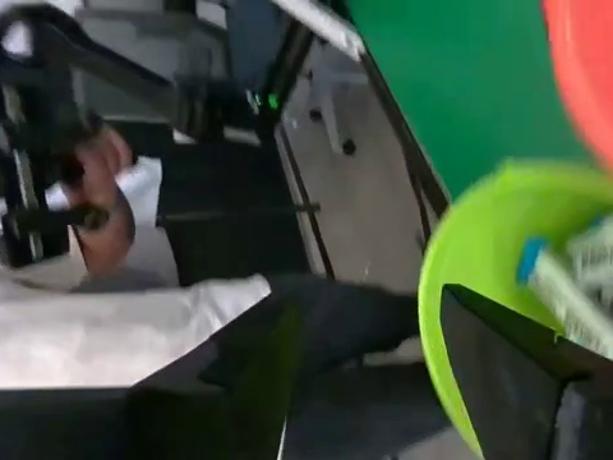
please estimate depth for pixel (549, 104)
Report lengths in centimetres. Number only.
28.0
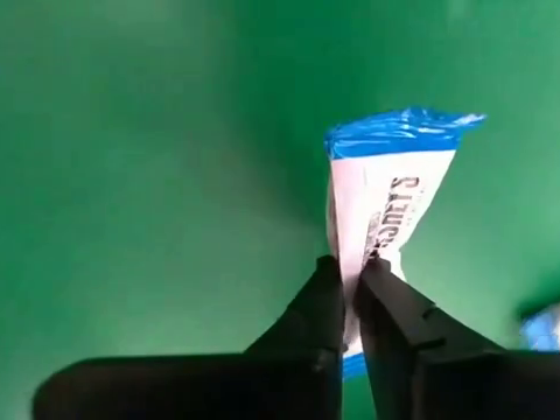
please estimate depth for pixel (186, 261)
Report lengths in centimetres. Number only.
13.2
